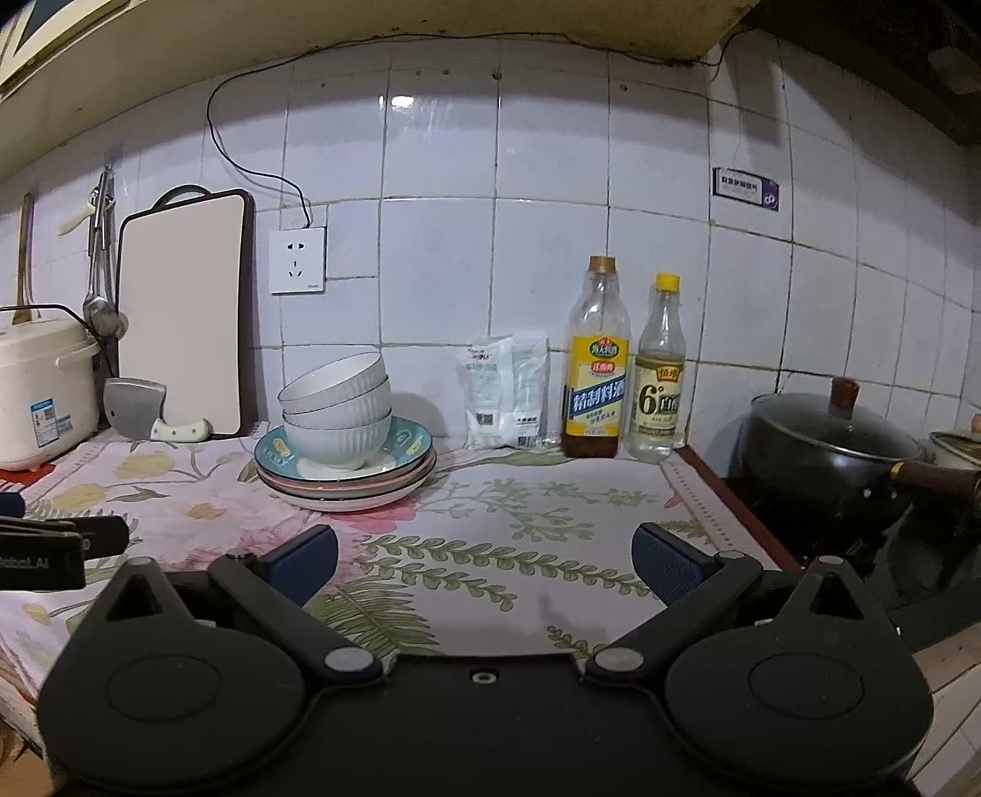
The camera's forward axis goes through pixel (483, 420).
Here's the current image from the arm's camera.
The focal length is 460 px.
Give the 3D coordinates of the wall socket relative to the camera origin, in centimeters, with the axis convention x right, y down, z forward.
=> (-25.7, -23.8, 57.1)
